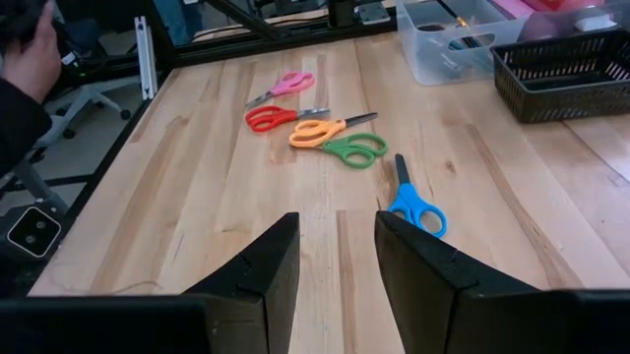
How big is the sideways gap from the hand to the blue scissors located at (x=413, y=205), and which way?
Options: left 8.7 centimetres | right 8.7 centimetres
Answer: right 8.7 centimetres
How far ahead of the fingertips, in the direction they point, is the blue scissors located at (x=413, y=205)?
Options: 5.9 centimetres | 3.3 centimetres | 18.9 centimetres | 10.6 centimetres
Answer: 18.9 centimetres
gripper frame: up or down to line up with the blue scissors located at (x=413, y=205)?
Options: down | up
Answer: down
